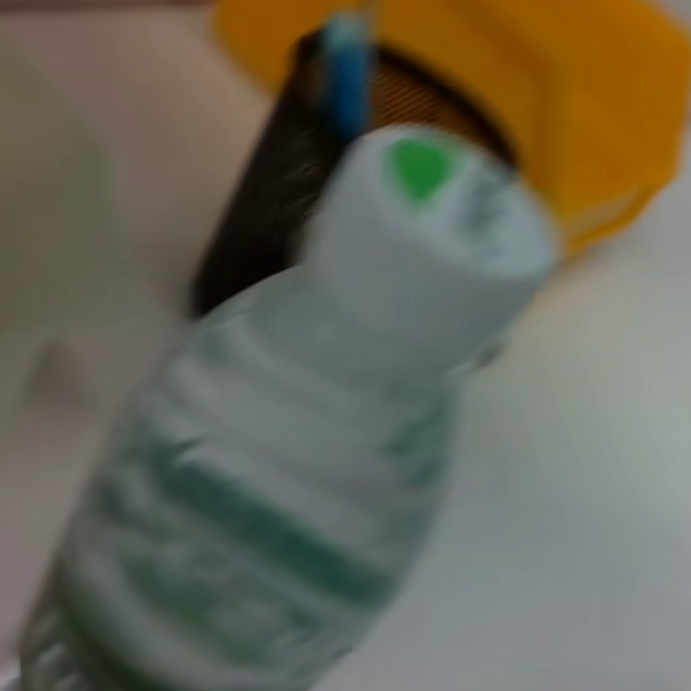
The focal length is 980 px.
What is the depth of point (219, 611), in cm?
15.9
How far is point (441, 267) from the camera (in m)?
0.126
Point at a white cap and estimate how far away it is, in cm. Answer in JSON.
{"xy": [429, 245], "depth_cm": 12.5}
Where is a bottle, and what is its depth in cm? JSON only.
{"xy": [256, 515], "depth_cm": 15.0}
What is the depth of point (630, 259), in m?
0.565
